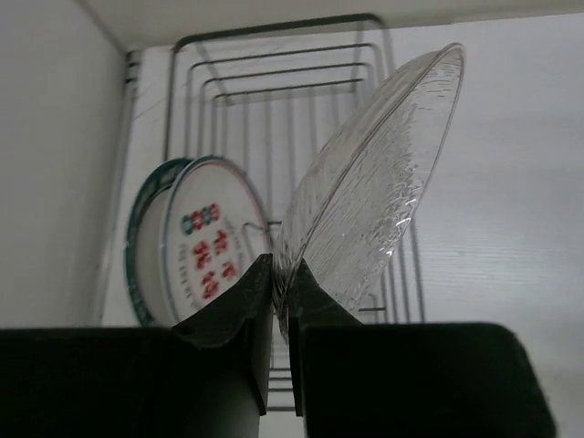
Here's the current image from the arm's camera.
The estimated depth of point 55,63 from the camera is 45.1 cm.
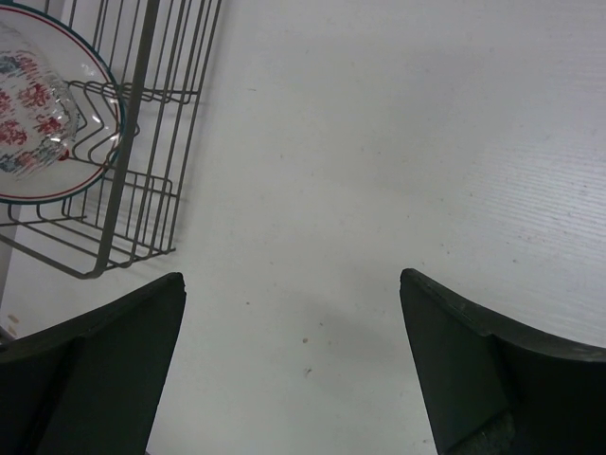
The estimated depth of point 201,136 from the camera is 40.7 cm.
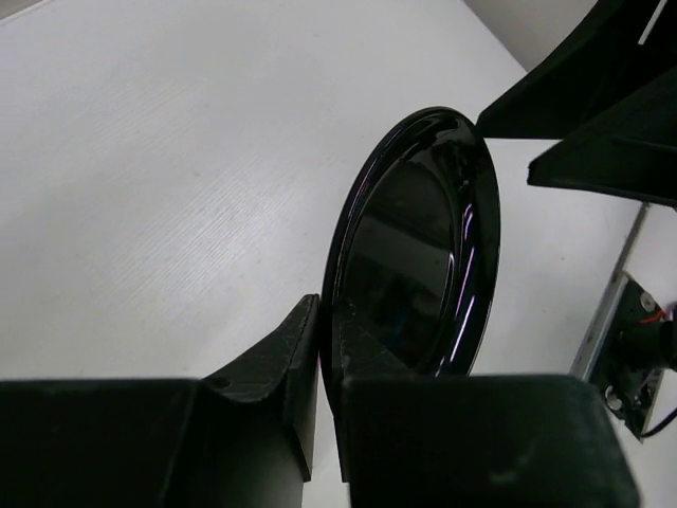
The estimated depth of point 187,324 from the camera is 36.7 cm.
